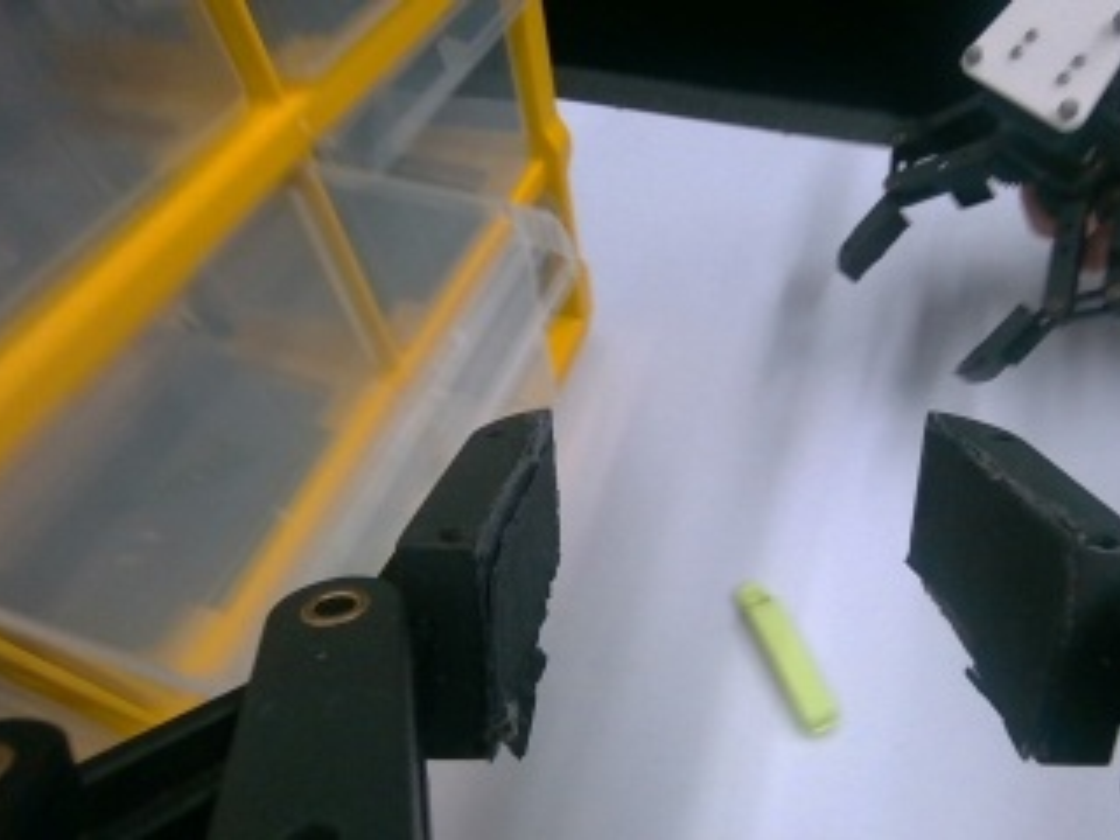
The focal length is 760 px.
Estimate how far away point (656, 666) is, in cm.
31.8
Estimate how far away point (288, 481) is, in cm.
21.8
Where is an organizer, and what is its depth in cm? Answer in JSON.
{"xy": [390, 152], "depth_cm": 21.8}
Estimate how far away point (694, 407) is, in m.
0.395
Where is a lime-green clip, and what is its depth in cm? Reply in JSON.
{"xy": [813, 705], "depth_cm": 29.8}
